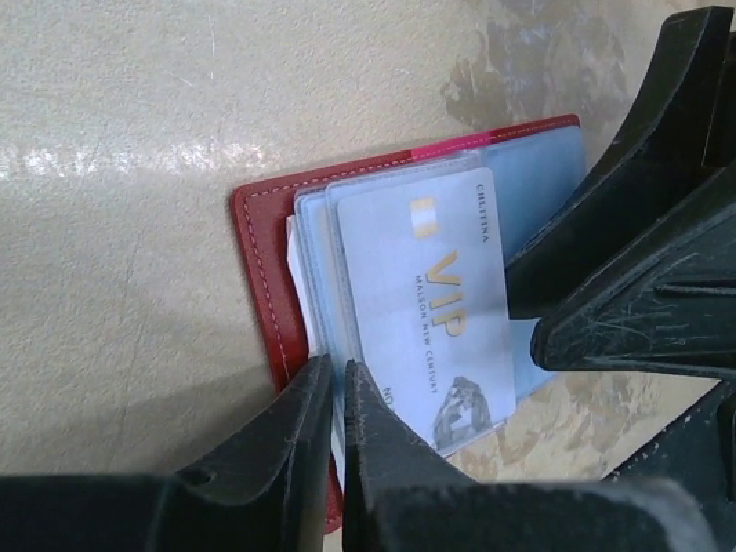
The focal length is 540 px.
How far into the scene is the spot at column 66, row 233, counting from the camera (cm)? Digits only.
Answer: 11.2
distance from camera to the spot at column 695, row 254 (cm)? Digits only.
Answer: 13.7
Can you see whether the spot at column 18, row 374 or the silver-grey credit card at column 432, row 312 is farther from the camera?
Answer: silver-grey credit card at column 432, row 312
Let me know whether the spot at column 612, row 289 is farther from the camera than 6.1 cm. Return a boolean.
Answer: true
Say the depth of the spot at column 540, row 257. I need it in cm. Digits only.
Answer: 17.6
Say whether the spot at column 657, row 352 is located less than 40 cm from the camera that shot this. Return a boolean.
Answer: true
